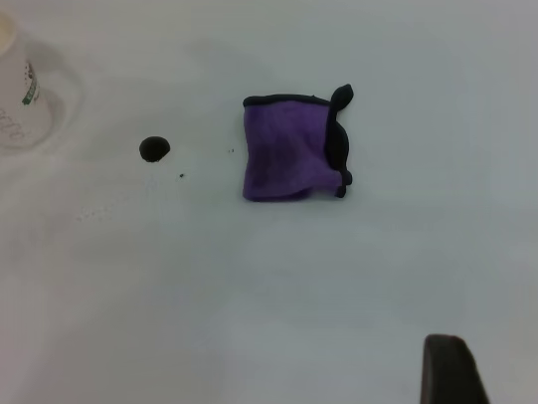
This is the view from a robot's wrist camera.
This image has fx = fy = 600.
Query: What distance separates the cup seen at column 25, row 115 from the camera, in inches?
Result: 22.8 inches
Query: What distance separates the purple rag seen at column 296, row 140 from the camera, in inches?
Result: 22.7 inches
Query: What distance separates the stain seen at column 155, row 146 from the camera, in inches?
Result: 23.8 inches
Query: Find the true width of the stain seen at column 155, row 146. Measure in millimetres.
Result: 28 millimetres
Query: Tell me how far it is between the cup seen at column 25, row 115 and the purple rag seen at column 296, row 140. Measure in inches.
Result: 10.2 inches
